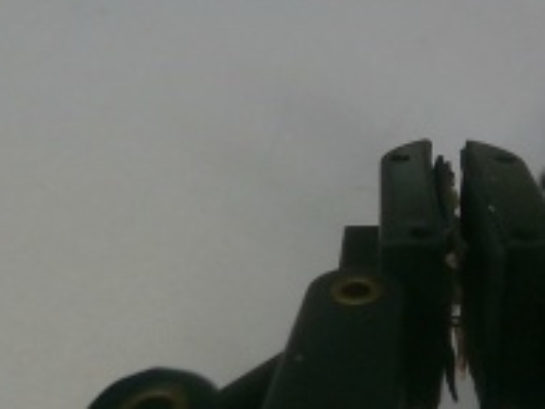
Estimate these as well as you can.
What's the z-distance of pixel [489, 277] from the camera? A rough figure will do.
roughly 0.08 m
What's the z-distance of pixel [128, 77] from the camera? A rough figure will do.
roughly 0.25 m
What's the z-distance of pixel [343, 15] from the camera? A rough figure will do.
roughly 0.25 m
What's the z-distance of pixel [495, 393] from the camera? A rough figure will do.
roughly 0.08 m
